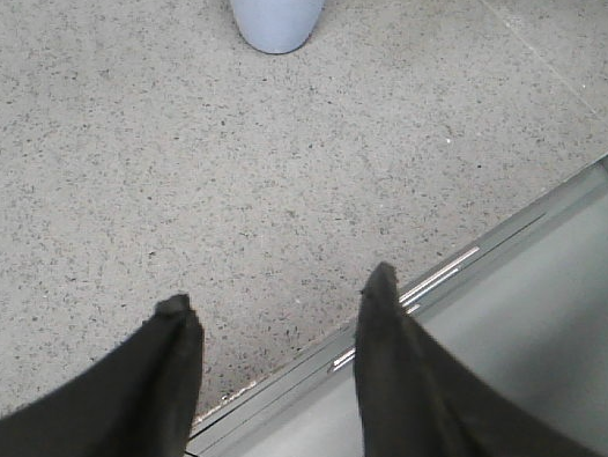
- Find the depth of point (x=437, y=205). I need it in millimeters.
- The camera is 373 mm from point (x=437, y=205).
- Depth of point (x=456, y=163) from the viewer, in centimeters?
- Its depth is about 38.6 cm.
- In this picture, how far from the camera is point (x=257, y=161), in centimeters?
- Point (x=257, y=161) sits about 37.4 cm away.
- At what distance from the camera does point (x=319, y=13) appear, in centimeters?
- I'd estimate 39.2 cm.
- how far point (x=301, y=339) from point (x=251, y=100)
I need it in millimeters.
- Around 170 mm, point to point.
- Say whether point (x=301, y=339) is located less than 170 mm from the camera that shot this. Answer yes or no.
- No.
